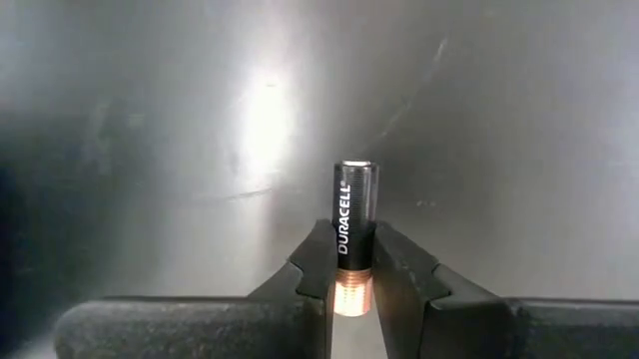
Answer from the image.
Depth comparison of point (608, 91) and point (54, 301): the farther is point (54, 301).
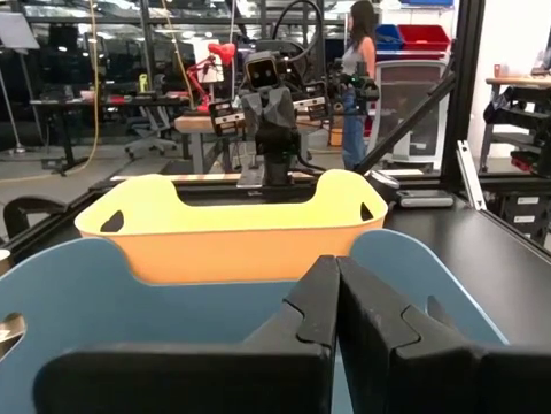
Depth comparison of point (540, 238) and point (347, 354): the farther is point (540, 238).
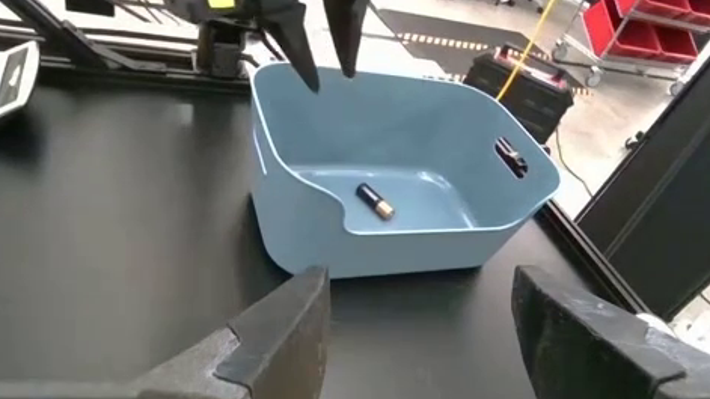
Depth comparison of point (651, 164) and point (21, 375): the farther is point (651, 164).
